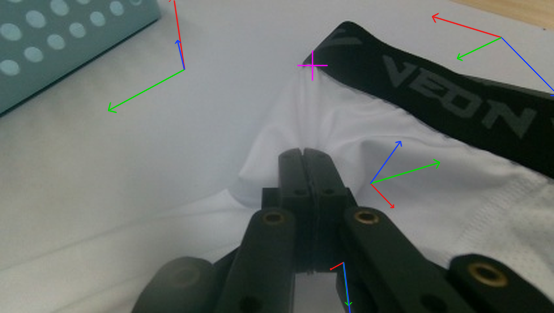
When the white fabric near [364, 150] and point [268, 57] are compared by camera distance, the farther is point [268, 57].
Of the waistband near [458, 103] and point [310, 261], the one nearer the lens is point [310, 261].
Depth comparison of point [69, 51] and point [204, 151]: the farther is point [69, 51].
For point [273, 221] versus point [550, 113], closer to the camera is point [273, 221].
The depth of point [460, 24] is 7 inches.
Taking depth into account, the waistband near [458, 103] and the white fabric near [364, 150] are 2 inches apart.
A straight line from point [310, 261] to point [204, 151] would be 4 inches long.
